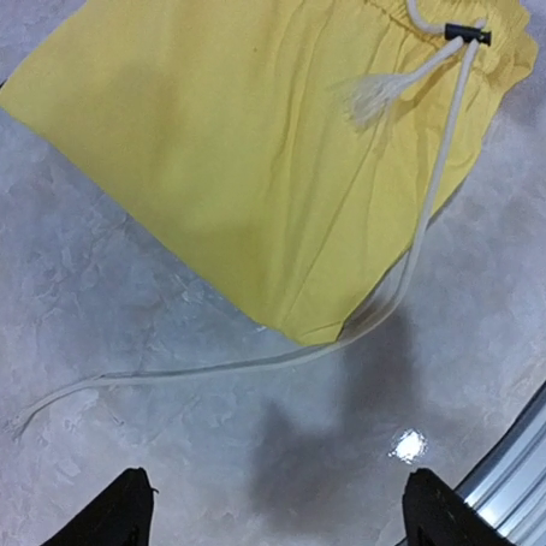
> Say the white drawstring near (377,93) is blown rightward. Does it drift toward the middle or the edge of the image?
the edge
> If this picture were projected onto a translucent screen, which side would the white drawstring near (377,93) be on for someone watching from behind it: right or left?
left
